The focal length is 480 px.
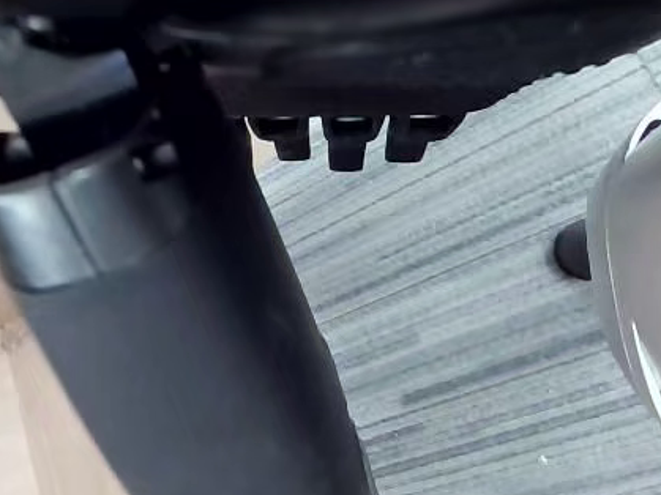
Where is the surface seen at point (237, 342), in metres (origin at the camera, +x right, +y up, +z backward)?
(-0.012, -0.013, -0.063)

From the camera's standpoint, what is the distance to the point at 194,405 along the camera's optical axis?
6.3 centimetres

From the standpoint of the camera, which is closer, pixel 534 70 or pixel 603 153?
pixel 534 70

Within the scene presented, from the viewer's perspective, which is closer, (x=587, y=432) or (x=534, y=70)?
(x=534, y=70)

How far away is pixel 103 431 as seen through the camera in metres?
0.061

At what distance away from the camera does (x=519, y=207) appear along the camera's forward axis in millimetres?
587

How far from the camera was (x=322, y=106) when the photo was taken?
72 millimetres

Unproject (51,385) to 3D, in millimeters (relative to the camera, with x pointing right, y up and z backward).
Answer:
(-428, -212, -705)

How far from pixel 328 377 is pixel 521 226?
1.813 ft

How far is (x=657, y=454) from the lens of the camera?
542 millimetres

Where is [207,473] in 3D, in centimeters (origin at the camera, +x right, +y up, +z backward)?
(-1.8, -3.2, -6.8)

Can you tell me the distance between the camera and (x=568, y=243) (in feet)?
1.802

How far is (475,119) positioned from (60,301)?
2.015ft

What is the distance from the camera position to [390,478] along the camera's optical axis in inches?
24.75

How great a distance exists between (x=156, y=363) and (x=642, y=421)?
24.45 inches

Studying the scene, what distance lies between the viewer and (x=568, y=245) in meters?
0.549

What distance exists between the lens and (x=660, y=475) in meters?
0.540

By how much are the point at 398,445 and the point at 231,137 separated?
630 millimetres

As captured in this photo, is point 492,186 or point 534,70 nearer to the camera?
point 534,70

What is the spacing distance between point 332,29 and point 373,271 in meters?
0.598
